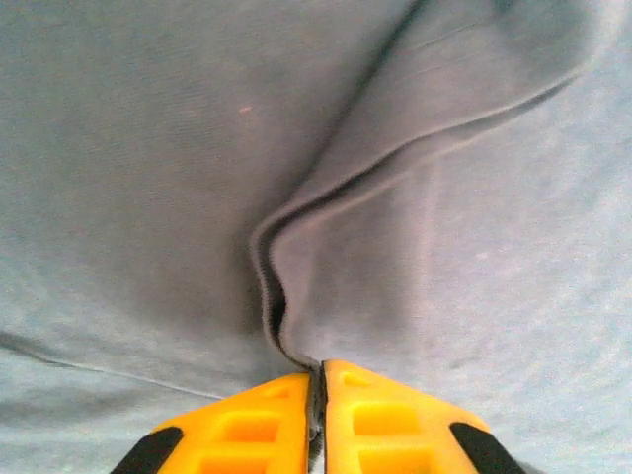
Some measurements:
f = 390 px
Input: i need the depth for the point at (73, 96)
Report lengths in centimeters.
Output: The camera is 7.7 cm from the point at (73, 96).
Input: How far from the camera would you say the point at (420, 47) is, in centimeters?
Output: It's about 9.5 cm away.
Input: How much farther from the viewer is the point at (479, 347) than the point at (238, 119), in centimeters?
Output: It's 5.4 cm deeper.
